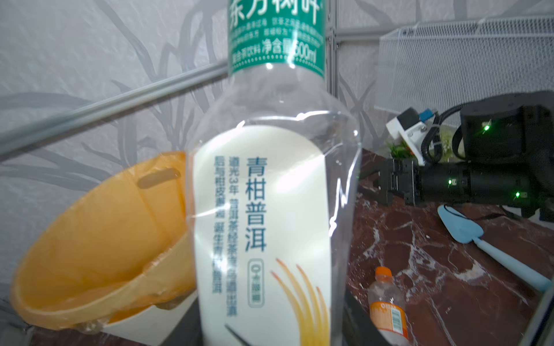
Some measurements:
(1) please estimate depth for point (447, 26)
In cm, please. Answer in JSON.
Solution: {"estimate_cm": 43.8}
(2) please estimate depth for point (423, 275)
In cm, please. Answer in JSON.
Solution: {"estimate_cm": 41.7}
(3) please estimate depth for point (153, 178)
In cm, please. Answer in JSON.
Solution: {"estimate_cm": 40.9}
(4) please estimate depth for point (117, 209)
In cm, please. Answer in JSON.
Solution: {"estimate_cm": 38.4}
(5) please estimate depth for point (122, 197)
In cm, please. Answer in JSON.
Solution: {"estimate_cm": 38.8}
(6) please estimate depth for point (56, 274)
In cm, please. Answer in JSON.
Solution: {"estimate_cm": 27.3}
